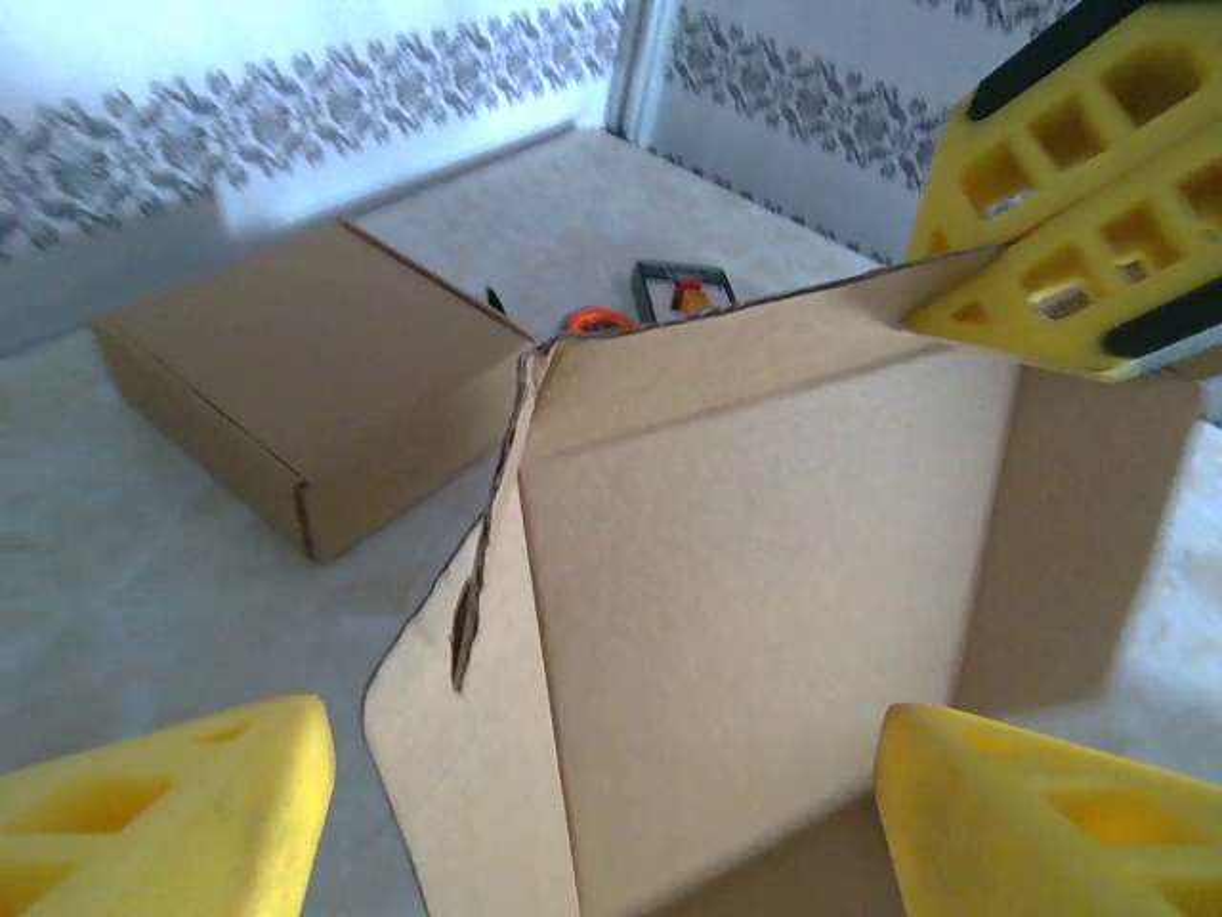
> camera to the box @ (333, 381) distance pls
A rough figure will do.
35cm
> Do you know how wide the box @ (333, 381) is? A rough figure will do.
16cm
